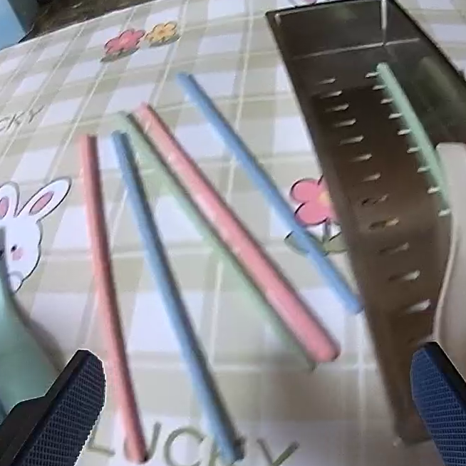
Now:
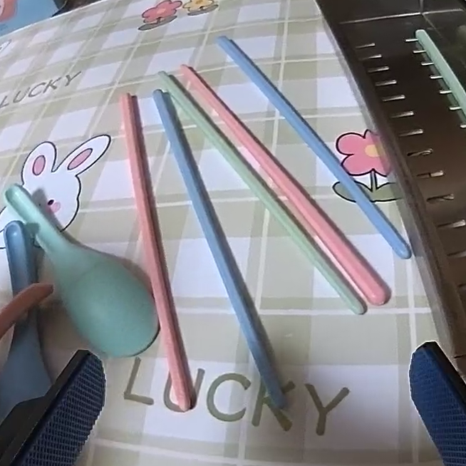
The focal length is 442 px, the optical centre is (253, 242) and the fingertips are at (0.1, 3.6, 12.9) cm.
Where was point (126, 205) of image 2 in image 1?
[85, 255]
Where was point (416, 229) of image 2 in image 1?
[365, 282]
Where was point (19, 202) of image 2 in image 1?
out of view
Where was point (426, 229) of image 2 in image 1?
[375, 283]
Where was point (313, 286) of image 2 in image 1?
[265, 341]
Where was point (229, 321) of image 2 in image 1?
[183, 376]
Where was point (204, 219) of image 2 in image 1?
[158, 270]
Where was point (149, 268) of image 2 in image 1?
[105, 322]
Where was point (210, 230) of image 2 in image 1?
[165, 282]
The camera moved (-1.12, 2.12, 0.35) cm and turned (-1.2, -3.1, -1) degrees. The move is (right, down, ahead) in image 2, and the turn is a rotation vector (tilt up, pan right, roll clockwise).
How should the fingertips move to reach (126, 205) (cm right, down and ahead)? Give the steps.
In image 1: (85, 255)
Lens distortion: small
Without the rotation = (85, 255) rotated by (1.2, 3.1, 1) degrees = (112, 243)
Disparity in y = 243 - 205 = 38 px
Pixels from centre = 243 - 242 = 1 px
Depth = (focal length * move down - pixels from centre * move ahead) / disparity = (442 * 2.12 - 1 * 0.35) / 38 = (937.04 - 0.35) / 38 = 936.69 / 38 = 24.6 cm
Right of the camera ≈ -7.3 cm
Down from the camera ≈ -2.1 cm
From the fingertips = (right, down, depth) - fingertips = (-7.3, -2.1, 24.6) - (0.1, 3.6, 12.9) = (-7.4, -5.7, 11.7) cm
Between the fingers? no
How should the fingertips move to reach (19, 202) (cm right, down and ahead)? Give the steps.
In image 1: out of view, so can't triangulate
Estimated depth ≈ 24.5 cm
Right of the camera ≈ -14.5 cm
Down from the camera ≈ -2.5 cm
From the fingertips = (right, down, depth) - fingertips = (-14.5, -2.5, 24.5) - (0.1, 3.6, 12.9) = (-14.6, -6.1, 11.6) cm
Between the fingers? no
